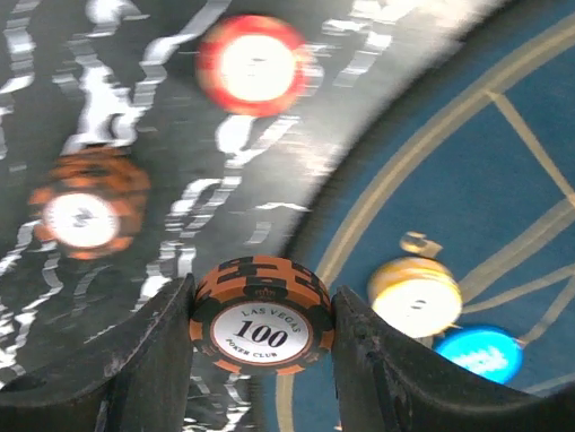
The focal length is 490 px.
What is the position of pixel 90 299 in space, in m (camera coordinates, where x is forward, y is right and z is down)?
(0.261, -0.107, 0.045)

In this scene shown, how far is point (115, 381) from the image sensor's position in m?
0.074

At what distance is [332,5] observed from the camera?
0.620ft

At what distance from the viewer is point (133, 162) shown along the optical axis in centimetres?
21.9

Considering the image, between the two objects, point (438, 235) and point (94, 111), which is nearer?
point (94, 111)

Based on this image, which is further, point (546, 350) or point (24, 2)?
point (546, 350)

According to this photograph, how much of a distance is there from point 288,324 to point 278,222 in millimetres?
116

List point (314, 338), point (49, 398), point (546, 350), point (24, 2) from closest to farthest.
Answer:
point (49, 398), point (314, 338), point (24, 2), point (546, 350)

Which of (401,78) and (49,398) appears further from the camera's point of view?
(401,78)

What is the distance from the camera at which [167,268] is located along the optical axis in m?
0.252

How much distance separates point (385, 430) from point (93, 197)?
0.148m

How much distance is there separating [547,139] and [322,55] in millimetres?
105

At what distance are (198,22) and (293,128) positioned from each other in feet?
0.191

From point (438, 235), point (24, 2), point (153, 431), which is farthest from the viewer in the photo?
point (438, 235)

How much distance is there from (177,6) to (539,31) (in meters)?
0.139

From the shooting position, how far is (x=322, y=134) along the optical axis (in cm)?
21.6

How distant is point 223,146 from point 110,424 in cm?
16.0

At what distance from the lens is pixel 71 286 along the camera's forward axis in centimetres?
25.6

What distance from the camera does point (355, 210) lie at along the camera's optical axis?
9.12 inches

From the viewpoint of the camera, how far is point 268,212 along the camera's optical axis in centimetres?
23.7

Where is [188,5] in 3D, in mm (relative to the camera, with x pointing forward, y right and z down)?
(186, -38, -81)

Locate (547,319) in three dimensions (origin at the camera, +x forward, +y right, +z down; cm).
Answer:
(27.4, 14.4, 5.7)

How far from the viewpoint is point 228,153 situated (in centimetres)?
21.9
